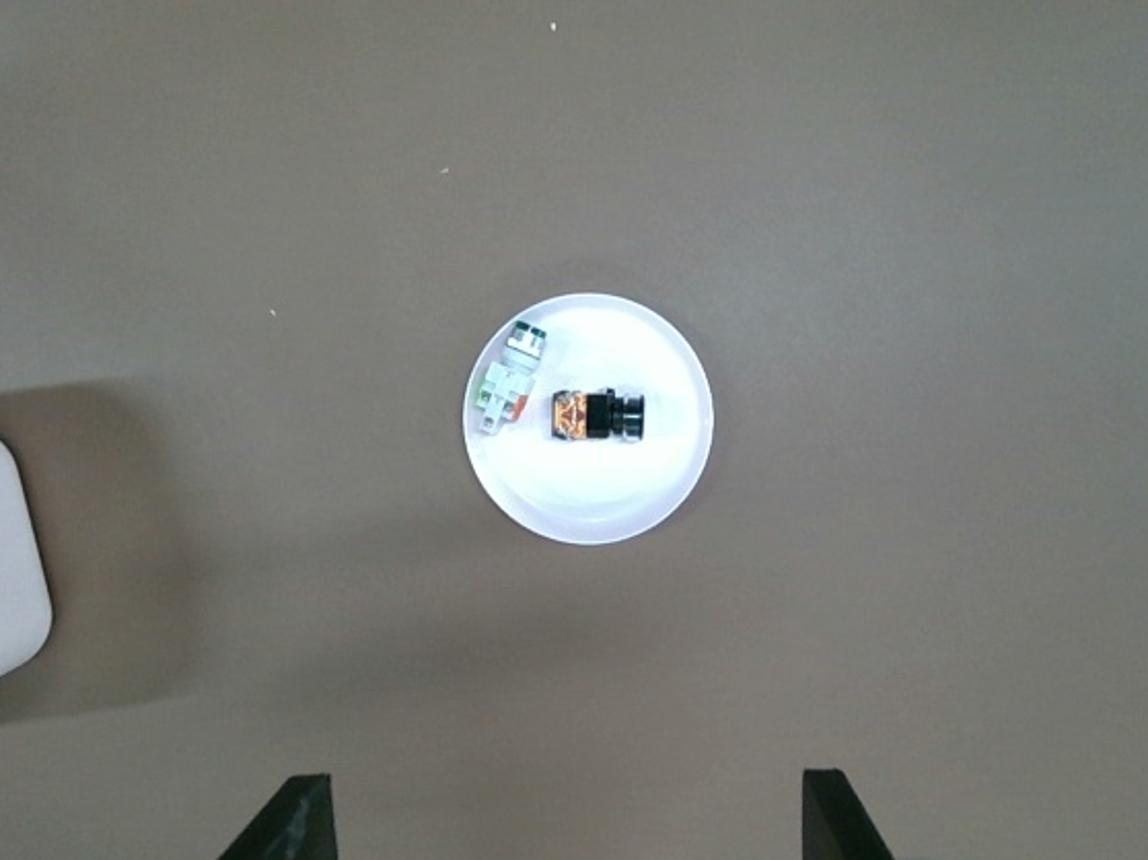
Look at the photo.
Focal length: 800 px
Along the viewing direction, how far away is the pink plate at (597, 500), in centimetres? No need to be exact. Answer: Roughly 61 centimetres
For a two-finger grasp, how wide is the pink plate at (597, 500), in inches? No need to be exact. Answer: Roughly 7 inches
